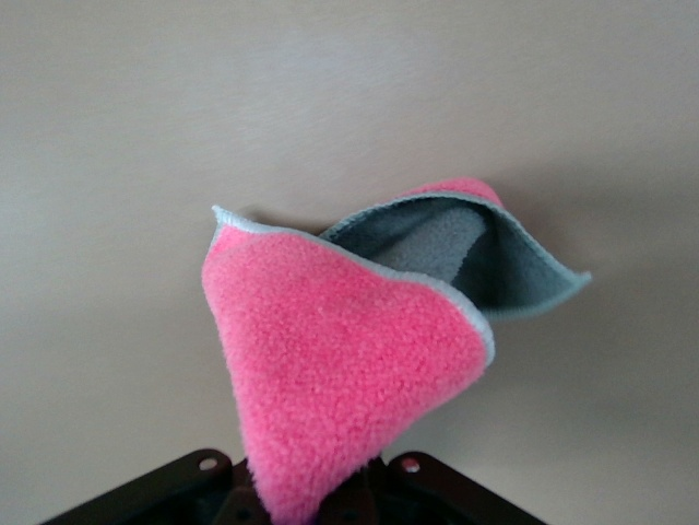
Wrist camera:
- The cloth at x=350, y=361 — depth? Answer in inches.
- The depth is 4.6 in.
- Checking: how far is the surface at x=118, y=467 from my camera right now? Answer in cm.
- The camera is 26.9 cm from the surface at x=118, y=467.
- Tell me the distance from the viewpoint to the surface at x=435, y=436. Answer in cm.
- 22.9 cm, roughly.
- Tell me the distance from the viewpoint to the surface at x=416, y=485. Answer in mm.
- The camera is 101 mm from the surface at x=416, y=485.
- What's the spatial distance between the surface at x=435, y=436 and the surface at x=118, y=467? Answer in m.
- I'd say 0.202 m.
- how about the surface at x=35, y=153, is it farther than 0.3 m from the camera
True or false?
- False
